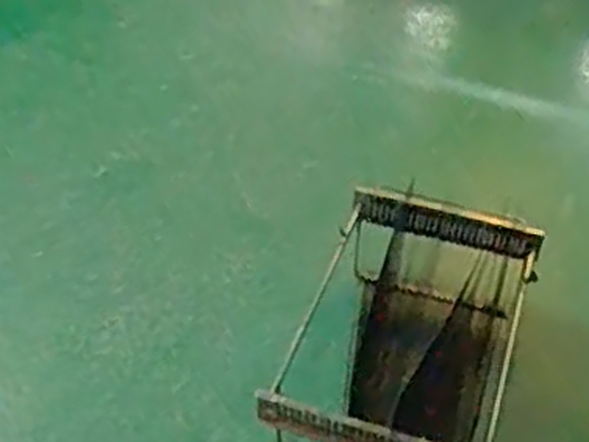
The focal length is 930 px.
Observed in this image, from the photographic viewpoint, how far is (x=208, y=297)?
88.30 inches

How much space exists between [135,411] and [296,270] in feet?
2.01

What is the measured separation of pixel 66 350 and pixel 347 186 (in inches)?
35.99

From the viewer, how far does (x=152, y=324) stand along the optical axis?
2.14 m

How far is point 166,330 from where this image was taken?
2.13 metres

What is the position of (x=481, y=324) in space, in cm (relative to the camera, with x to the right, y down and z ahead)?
(41.1, 22.6, 202.5)

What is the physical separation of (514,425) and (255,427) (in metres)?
0.54

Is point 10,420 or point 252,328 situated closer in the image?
point 10,420

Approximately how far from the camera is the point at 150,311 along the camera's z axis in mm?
2161

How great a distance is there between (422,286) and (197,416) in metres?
0.57

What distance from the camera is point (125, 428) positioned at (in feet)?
6.32

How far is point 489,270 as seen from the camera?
2.07 meters

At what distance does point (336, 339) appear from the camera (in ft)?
6.45

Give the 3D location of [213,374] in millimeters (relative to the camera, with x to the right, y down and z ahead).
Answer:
(-179, 339, 2043)

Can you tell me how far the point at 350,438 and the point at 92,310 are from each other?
77.2 centimetres

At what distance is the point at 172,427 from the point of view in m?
1.93

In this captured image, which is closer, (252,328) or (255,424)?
(255,424)

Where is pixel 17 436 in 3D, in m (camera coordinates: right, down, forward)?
(-0.567, 0.443, 1.897)

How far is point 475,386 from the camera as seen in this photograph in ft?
6.33

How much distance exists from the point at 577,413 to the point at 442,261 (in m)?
0.43
